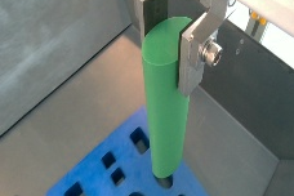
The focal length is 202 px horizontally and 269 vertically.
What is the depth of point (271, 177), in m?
0.436
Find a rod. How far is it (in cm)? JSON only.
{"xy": [164, 107], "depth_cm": 15.7}
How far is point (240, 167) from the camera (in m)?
0.445
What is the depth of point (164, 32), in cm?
14.0
